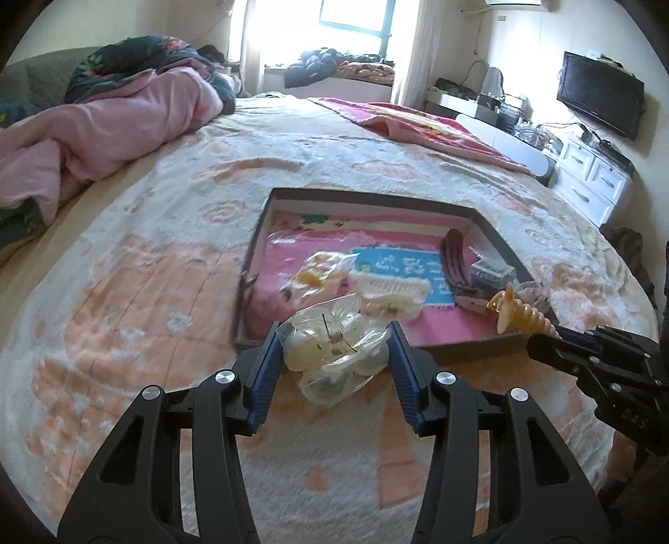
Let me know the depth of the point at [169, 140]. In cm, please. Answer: Maybe 54.4 cm.
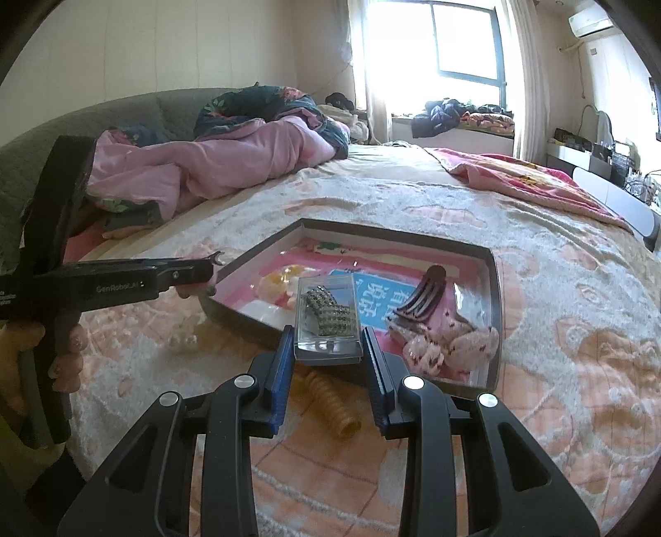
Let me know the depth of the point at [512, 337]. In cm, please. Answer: Maybe 20.9 cm.
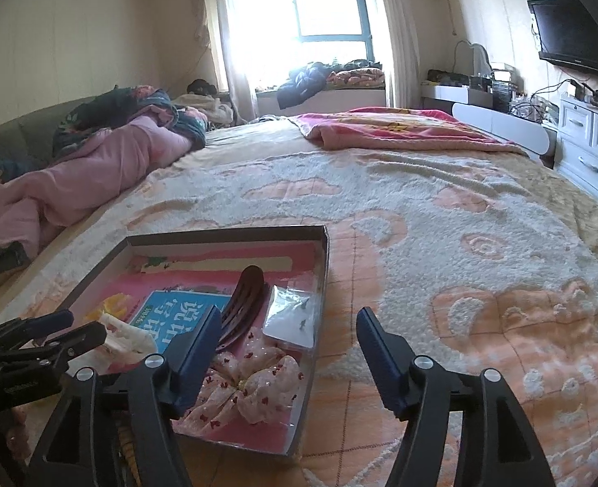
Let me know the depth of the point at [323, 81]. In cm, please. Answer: Maybe 230.0 cm.
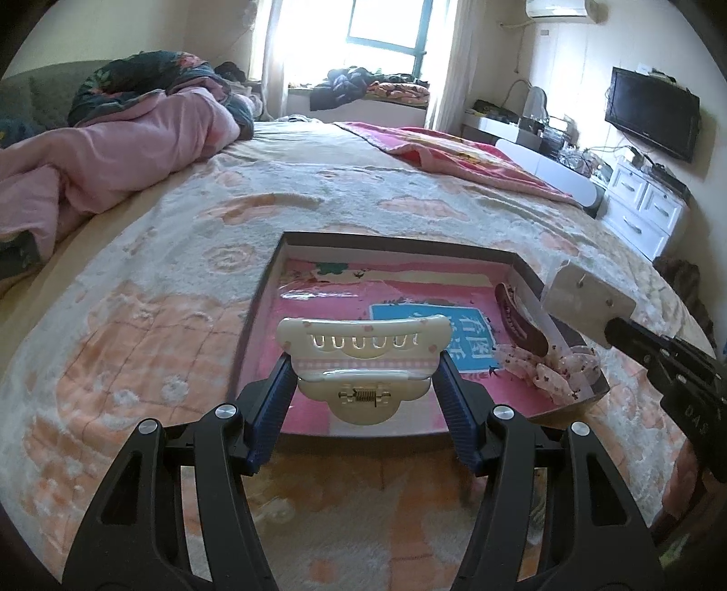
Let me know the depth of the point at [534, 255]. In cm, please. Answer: Maybe 43.3 cm.
